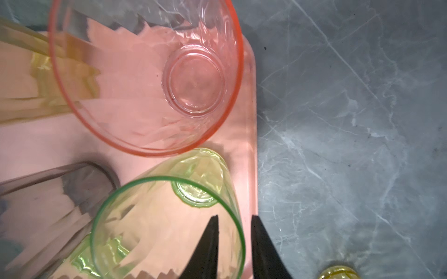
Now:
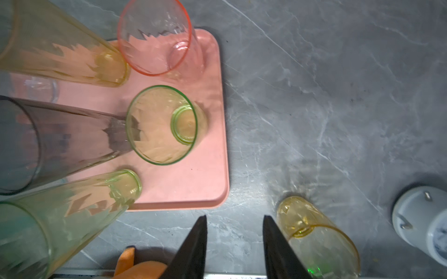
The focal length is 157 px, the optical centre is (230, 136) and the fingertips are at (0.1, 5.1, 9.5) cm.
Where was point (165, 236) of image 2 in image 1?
out of view
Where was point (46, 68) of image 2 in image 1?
out of view
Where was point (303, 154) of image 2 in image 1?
[358, 216]
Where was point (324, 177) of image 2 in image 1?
[380, 244]
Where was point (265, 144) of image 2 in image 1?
[309, 203]
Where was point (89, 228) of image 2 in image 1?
out of view
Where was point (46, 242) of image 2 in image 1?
out of view
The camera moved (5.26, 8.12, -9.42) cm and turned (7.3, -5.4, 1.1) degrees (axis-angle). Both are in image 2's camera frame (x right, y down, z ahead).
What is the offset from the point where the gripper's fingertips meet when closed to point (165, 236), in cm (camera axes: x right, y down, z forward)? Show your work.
Match in image 1: out of view, so can't triangulate
Depth by eye ~ 28.8 cm
Right of the camera ~ -12.0 cm
Down from the camera ~ 17.3 cm
Offset = (right, down, depth) - fingertips = (-12.0, 17.3, 28.8) - (0.1, 5.1, 9.5) = (-12.1, 12.2, 19.3) cm
If I closed now, would that point be between the fingertips? no
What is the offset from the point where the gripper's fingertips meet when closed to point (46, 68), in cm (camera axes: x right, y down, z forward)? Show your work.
Match in image 1: out of view, so can't triangulate
Depth by eye ~ 16.4 cm
Right of the camera ~ -19.3 cm
Down from the camera ~ -6.6 cm
Offset = (right, down, depth) - fingertips = (-19.3, -6.6, 16.4) - (0.1, 5.1, 9.5) = (-19.4, -11.7, 6.9) cm
If I closed now, would that point be between the fingertips? no
